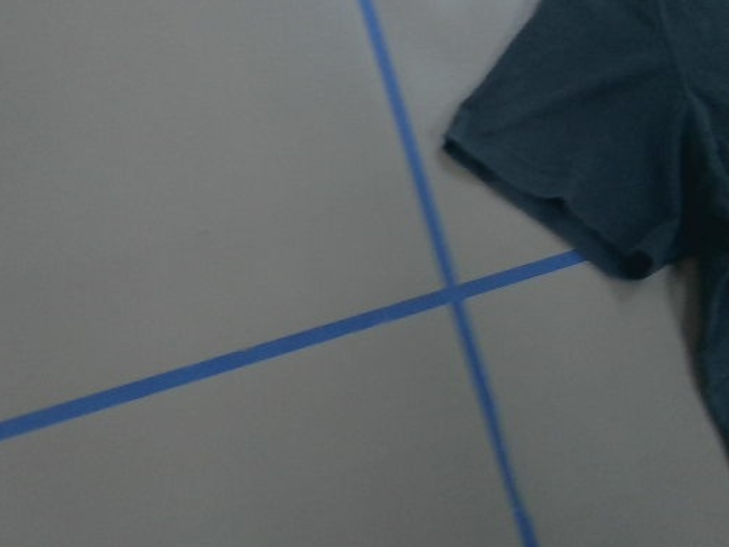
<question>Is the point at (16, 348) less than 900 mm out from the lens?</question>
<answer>yes</answer>
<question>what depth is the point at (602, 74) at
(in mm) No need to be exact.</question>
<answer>481 mm</answer>
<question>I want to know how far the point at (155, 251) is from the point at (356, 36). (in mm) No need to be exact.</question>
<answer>200 mm</answer>
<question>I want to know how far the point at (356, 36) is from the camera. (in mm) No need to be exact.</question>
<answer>456 mm</answer>
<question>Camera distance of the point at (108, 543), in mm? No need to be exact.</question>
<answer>373 mm</answer>
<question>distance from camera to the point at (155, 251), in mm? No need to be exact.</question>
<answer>405 mm</answer>
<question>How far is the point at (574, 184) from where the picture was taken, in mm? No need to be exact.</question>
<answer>457 mm</answer>
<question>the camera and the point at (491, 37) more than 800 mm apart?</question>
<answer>no</answer>
